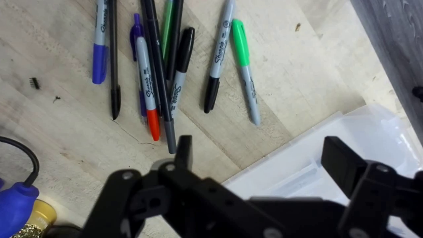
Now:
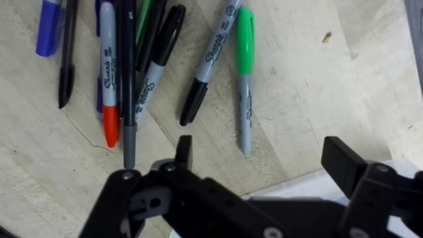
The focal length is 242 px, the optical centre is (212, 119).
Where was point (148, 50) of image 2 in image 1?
[173, 63]
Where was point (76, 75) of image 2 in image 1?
[122, 92]
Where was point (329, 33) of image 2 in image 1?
[299, 23]
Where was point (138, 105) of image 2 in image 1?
[172, 104]
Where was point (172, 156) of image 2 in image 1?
[202, 139]
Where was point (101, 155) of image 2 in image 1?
[148, 150]
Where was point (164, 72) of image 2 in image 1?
[186, 77]
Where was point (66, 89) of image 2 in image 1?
[116, 104]
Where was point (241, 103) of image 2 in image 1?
[246, 87]
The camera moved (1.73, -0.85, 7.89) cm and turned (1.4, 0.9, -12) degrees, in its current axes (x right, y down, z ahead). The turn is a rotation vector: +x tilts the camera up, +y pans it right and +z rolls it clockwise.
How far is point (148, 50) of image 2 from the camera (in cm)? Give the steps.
Match in image 1: (173, 63)
Lens distortion: small
Without the rotation = (173, 63) rotated by (-1.4, -0.9, 12) degrees = (181, 62)
Disparity in x = 181 - 148 = 33 px
Pixels from centre = 181 - 212 = -31 px
Depth = (focal length * move right - pixels from centre * move ahead) / disparity = (242 * 1.73 - (-31) * 7.89) / 33 = (418.66 - (-244.59)) / 33 = 663.25 / 33 = 20.1 cm
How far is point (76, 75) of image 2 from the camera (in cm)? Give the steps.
Match in image 1: (122, 92)
Lens distortion: small
Without the rotation = (122, 92) rotated by (-1.4, -0.9, 12) degrees = (125, 79)
Disparity in x = 125 - 76 = 49 px
Pixels from centre = 125 - 212 = -87 px
Depth = (focal length * move right - pixels from centre * move ahead) / disparity = (242 * 1.73 - (-87) * 7.89) / 49 = (418.66 - (-686.43)) / 49 = 1105.09 / 49 = 22.6 cm
